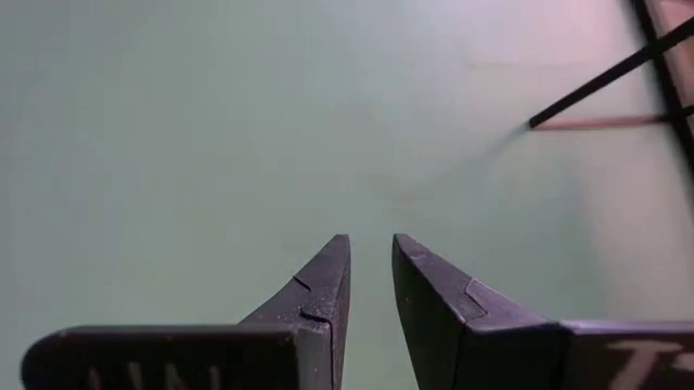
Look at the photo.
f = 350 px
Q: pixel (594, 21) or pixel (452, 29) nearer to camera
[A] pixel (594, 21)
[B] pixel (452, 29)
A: B
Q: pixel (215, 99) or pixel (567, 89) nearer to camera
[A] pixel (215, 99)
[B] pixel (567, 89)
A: A
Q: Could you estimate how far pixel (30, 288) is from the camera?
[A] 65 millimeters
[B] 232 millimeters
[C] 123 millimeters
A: B
